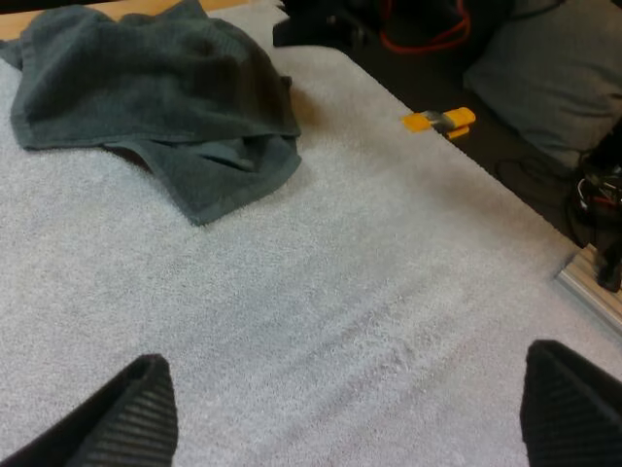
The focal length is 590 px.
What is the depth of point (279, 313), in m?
0.49
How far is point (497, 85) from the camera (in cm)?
138.2
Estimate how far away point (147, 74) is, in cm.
54.6
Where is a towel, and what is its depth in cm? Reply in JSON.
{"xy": [155, 98], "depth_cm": 54.3}
